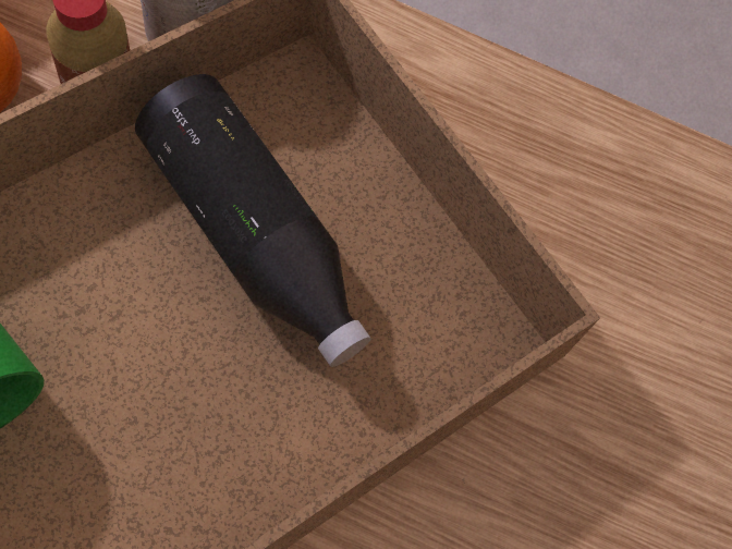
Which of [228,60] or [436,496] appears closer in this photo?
[436,496]

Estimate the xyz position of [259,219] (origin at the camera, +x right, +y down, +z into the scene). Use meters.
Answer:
(-0.064, -0.033, 0.624)

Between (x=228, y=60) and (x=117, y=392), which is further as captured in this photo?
(x=228, y=60)

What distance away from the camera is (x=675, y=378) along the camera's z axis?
686 millimetres

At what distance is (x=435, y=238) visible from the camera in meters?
0.702

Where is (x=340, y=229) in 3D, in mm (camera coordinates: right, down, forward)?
(-17, -30, 697)

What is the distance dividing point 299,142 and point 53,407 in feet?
0.786

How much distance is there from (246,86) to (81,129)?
0.121 m

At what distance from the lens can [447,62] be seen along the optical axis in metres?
0.761

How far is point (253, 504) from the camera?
24.49 inches

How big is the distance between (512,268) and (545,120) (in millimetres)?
142

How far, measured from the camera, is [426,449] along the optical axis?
634 millimetres

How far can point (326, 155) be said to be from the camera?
0.717 metres

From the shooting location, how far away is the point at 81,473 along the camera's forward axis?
24.34 inches

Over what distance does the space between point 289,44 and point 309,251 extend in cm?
19.8

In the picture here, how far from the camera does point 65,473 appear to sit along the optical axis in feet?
2.025
